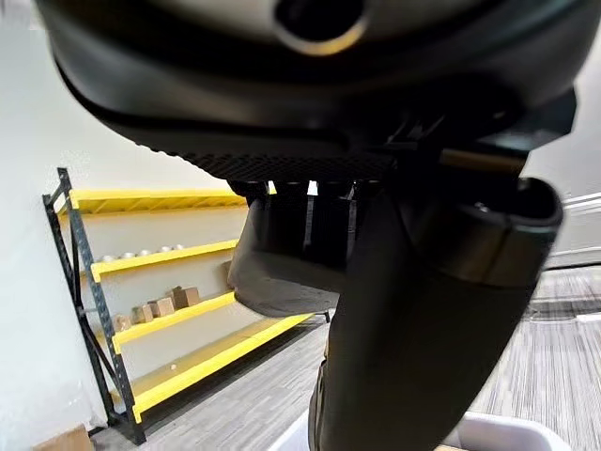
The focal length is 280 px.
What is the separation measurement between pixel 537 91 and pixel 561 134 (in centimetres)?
1.8

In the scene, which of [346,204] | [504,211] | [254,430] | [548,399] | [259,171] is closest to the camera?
[504,211]

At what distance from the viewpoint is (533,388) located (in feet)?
3.594

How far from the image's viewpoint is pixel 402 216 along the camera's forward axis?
0.068 m

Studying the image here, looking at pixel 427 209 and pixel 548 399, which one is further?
pixel 548 399

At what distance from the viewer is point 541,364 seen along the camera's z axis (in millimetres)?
1229

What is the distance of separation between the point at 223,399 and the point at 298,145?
1.782 m

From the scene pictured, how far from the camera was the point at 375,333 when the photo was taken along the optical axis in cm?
7.8

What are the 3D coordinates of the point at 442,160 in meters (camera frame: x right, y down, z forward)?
(0.029, -0.018, 0.064)

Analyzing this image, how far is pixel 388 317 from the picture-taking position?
0.074m

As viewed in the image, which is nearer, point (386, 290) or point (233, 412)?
point (386, 290)

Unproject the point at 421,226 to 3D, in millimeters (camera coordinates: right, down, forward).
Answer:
(24, -3, 64)

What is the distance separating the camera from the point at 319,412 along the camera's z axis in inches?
4.47

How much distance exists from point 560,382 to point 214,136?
4.973ft

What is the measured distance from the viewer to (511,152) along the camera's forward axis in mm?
65

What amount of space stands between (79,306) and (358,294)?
2063 millimetres

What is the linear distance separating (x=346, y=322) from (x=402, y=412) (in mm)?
31

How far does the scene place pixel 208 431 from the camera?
129.9 cm

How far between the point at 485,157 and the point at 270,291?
10.2 cm

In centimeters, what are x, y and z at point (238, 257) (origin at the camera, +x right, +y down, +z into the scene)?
(-3.5, 0.8, 13.7)

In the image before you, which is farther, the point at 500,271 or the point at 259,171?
the point at 259,171

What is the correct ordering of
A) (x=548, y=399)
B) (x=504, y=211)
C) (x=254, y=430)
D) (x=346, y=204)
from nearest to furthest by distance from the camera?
(x=504, y=211)
(x=346, y=204)
(x=548, y=399)
(x=254, y=430)

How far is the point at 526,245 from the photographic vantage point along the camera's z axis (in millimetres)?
60
